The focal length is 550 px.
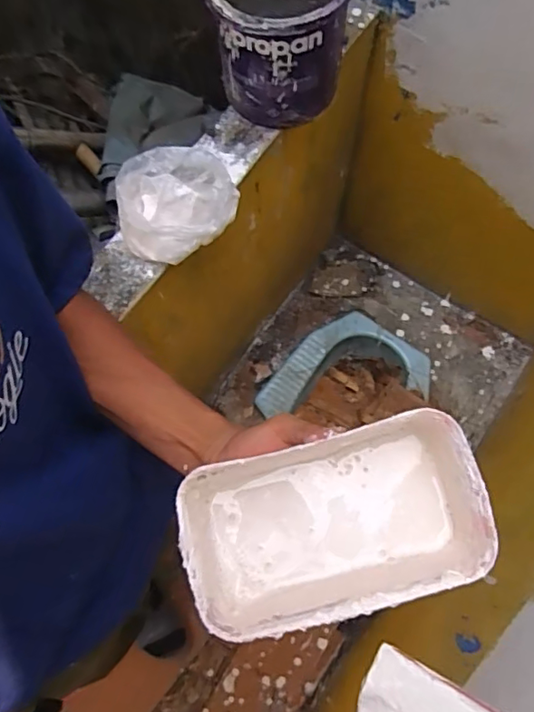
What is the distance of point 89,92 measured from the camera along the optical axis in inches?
56.56

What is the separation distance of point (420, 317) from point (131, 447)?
1123 mm

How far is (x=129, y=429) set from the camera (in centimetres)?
45.2

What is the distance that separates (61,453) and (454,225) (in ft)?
3.366

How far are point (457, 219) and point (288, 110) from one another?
0.548 metres

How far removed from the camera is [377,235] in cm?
139.2

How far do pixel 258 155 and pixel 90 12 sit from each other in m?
0.997

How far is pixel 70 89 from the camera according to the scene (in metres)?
1.454

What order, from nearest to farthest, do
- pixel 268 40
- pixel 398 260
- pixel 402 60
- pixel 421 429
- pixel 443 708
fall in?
pixel 443 708
pixel 421 429
pixel 268 40
pixel 402 60
pixel 398 260

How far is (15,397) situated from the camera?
0.348 m

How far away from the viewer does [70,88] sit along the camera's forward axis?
144.9cm

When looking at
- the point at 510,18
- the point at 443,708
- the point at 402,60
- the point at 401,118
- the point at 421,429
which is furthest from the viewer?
the point at 401,118

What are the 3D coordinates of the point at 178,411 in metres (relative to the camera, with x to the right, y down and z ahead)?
(-0.071, 0.044, 0.440)

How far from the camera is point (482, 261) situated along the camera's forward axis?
123.9cm

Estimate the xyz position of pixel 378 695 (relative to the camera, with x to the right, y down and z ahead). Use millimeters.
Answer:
(64, 194, 321)

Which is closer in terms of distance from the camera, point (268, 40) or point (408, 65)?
point (268, 40)

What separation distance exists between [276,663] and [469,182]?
1145mm

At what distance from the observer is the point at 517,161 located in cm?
95.1

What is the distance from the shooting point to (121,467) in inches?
19.57

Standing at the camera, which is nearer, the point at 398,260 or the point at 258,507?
the point at 258,507

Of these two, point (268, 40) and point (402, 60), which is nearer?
point (268, 40)

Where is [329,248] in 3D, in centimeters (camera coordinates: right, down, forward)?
(17.5, -30.0, 152.3)

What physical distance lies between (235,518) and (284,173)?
2.158 feet
